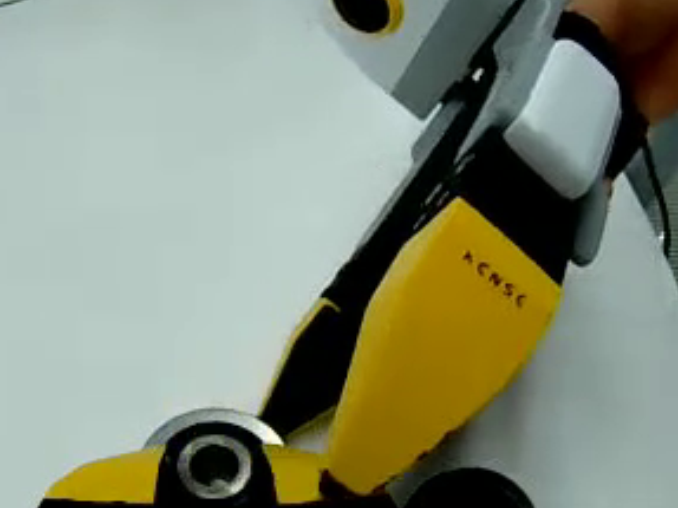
- Tell me which of the spot at pixel (553,334) and the spot at pixel (57,414) sits nearer to the lens.
- Of the spot at pixel (553,334) and the spot at pixel (57,414), nearest the camera position is the spot at pixel (57,414).
- which one closer to camera, the spot at pixel (1,263) or the spot at pixel (22,142)?
- When the spot at pixel (1,263) and the spot at pixel (22,142) are compared by distance to the camera, the closer is the spot at pixel (1,263).
- By how much does the camera's distance to the spot at pixel (303,279) exceed its distance to the spot at pixel (525,487)? Give it in metres.
- From the camera, the spot at pixel (303,279) is more distant than the spot at pixel (525,487) by 0.065 m.
- How far is the spot at pixel (570,433) from where the picture was taken? Give it in metres.
- The spot at pixel (570,433) is at a depth of 0.167 m.
